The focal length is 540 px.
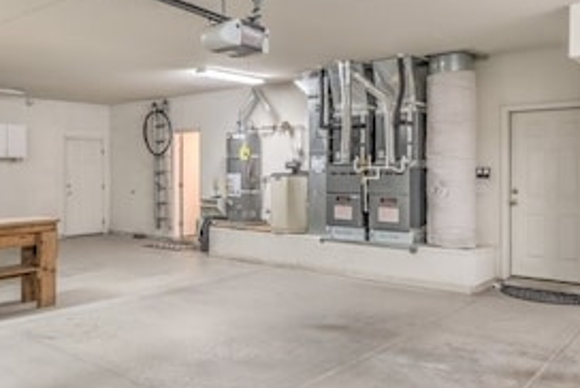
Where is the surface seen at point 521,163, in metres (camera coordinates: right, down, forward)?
(2.45, -0.35, 6.46)

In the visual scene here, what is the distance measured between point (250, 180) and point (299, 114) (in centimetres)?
122

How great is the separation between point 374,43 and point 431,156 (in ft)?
4.68

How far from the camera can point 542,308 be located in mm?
5433

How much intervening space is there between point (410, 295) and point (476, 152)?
6.43 feet

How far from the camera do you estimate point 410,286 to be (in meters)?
6.21

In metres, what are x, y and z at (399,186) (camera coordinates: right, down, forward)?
(1.16, -0.09, 6.38)

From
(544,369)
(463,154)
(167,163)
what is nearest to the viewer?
(544,369)

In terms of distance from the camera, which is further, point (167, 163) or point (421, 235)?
point (167, 163)

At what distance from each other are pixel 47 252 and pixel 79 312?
65 cm

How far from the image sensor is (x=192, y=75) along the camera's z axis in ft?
24.0

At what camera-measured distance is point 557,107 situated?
6226 millimetres

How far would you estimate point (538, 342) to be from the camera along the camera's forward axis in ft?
14.3

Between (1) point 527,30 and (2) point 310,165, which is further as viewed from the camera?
(2) point 310,165

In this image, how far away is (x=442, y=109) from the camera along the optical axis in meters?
6.26

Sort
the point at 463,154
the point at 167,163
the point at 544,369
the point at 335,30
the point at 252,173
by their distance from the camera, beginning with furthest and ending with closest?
the point at 167,163 > the point at 252,173 > the point at 463,154 > the point at 335,30 > the point at 544,369

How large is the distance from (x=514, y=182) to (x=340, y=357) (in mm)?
3648

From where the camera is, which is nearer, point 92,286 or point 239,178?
point 92,286

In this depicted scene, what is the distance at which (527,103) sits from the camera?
20.9 feet

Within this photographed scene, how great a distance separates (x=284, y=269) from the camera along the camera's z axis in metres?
7.02

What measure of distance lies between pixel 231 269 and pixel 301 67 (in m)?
2.75

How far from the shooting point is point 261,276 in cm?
653

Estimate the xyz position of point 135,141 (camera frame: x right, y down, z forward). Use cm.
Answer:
(-307, -102, 1009)
